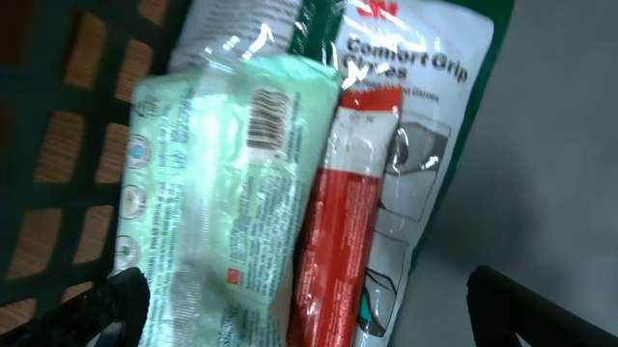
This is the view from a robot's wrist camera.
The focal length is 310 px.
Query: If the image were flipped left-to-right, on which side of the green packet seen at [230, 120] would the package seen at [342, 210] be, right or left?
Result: Left
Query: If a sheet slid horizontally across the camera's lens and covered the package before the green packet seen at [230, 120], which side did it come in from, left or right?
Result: Right
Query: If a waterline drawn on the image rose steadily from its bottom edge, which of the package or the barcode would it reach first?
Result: The package
